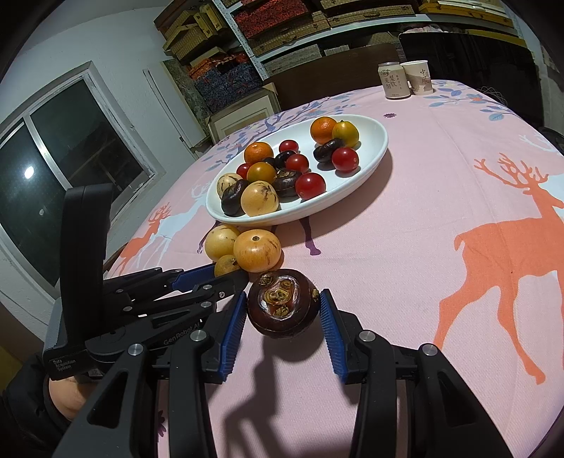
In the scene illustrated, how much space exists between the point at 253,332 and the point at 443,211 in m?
0.19

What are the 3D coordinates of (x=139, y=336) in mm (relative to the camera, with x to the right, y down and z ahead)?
(-73, 49, 84)

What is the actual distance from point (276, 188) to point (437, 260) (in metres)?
0.18

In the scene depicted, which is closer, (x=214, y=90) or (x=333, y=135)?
(x=333, y=135)

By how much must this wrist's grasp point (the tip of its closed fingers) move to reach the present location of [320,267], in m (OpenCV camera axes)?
(0.029, -0.015, 0.044)

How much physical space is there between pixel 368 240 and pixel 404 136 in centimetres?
20.5

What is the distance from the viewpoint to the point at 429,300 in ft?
0.37

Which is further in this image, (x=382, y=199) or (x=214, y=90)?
(x=214, y=90)

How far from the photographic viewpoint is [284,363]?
0.425 feet

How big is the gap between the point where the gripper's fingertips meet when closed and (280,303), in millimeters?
20

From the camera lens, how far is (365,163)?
229 mm

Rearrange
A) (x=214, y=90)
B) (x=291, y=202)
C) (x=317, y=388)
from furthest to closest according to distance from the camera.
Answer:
(x=214, y=90) → (x=291, y=202) → (x=317, y=388)

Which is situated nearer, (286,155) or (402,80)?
(286,155)

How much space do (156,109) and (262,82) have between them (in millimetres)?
804

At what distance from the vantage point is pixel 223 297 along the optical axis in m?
0.16

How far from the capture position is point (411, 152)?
222 millimetres

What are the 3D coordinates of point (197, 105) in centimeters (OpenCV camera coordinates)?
(-72.4, -113.7, 146.9)

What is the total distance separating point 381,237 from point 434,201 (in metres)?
0.07

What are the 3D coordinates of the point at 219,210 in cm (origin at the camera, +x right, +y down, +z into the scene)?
(-8.2, -3.8, 26.8)

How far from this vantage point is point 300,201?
23.4cm

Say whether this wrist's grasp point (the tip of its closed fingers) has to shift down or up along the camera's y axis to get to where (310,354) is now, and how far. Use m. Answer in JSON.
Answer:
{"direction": "down", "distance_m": 0.038}

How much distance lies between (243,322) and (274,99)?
1475 millimetres

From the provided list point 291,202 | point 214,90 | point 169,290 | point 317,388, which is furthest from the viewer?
point 214,90

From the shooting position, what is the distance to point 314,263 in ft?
0.59

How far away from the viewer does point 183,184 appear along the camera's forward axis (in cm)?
51.6

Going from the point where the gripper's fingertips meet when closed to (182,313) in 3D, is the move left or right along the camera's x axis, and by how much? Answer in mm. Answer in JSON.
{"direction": "left", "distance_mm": 61}

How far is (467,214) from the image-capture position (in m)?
0.13
